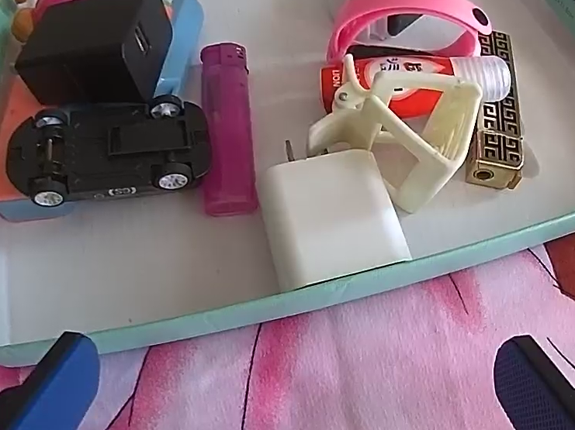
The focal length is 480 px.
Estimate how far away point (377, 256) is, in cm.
14.0
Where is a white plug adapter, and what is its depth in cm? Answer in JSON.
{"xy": [330, 225], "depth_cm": 14.4}
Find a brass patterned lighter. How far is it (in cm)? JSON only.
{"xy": [497, 122], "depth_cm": 17.6}
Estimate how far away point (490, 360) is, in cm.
14.8
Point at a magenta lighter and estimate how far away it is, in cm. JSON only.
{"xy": [225, 126], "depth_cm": 18.0}
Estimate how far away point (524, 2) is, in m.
0.238
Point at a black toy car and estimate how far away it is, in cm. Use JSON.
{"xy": [108, 149], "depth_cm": 15.3}
